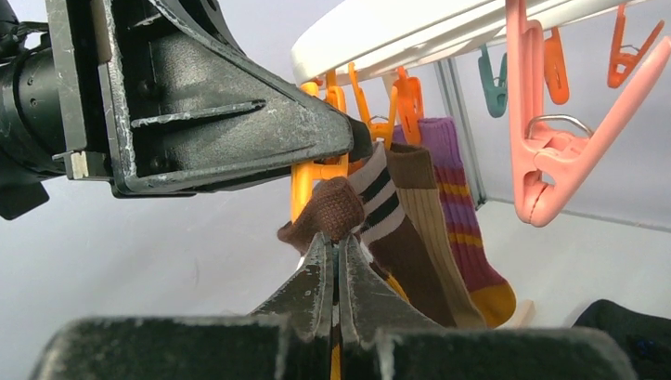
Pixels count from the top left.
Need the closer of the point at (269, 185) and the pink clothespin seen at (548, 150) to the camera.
The pink clothespin seen at (548, 150)

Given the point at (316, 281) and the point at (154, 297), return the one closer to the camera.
The point at (316, 281)

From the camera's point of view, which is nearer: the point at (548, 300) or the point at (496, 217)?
The point at (548, 300)

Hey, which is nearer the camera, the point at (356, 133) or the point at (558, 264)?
The point at (356, 133)

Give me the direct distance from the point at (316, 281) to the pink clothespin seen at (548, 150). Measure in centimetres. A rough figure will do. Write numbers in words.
Seven centimetres

